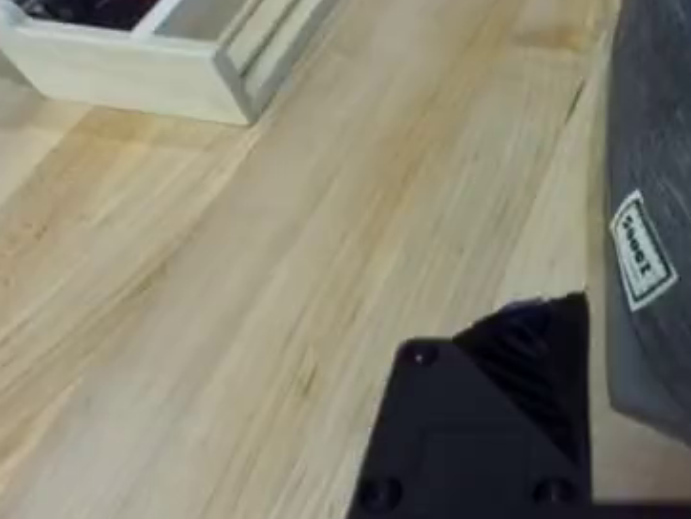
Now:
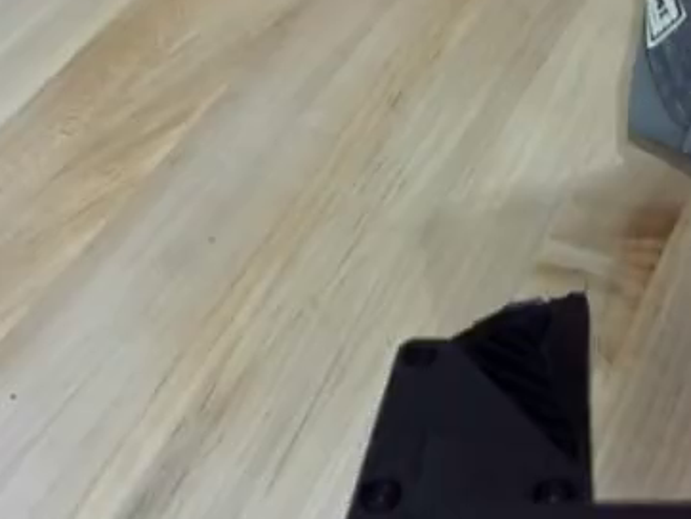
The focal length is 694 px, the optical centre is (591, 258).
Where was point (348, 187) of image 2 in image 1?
out of view
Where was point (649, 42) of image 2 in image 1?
[632, 303]
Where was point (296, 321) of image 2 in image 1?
out of view
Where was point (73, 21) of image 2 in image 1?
out of view
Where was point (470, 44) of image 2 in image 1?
[396, 296]
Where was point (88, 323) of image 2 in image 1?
out of view
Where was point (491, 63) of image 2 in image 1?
[426, 321]
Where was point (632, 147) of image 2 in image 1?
[622, 419]
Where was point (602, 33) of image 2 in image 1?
[555, 263]
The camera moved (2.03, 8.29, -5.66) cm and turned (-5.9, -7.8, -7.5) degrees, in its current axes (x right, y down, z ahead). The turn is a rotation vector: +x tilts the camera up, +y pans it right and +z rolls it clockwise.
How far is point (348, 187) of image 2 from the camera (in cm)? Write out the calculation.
Match in image 1: out of view, so can't triangulate
Depth by eye: about 30.2 cm
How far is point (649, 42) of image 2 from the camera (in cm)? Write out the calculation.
Match in image 1: (632, 303)
Lens distortion: small
Without the rotation = (632, 303) rotated by (5.9, 7.8, 7.5) degrees = (726, 243)
Disparity in y = 243 - 42 = 201 px
Pixels from centre = 243 - 258 = -15 px
Depth = (focal length * move down - pixels from centre * move ahead) / disparity = (694 * 8.29 - (-15) * (-5.66)) / 201 = (5753.26 - 84.9) / 201 = 5668.36 / 201 = 28.2 cm
